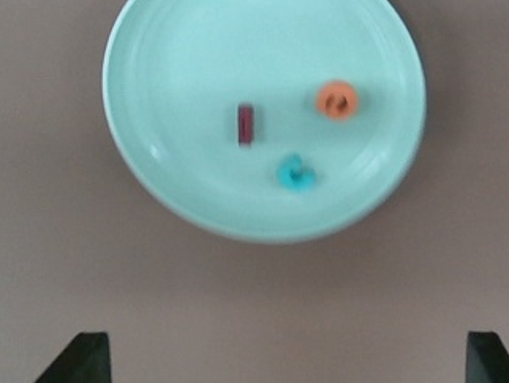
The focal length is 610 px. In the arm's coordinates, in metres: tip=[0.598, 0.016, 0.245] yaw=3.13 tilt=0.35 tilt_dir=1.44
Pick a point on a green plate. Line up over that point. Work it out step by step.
Green plate: at (245, 21)
Where the gripper would land: (327, 51)
Error right in the image ≈ -0.049 m
Error up in the image ≈ 0.019 m
Image right, in the arm's axes = (cos(yaw), sin(yaw)) = (cos(3.13), sin(3.13)) = (-1.000, 0.012)
Image up, in the arm's axes = (-sin(yaw), cos(yaw)) = (-0.012, -1.000)
Move = error right × image right + error up × image up = -0.049 × (-1.000, 0.012) + 0.019 × (-0.012, -1.000) = (0.049, -0.020) m
New position = tip + move = (0.598, 0.016) + (0.049, -0.020) = (0.647, -0.004) m
Distance to move = √(0.049² + (-0.020)²) = 0.053 m
Already lined up (within 0.02 m)? 0.053 ≥ 0.02, so no
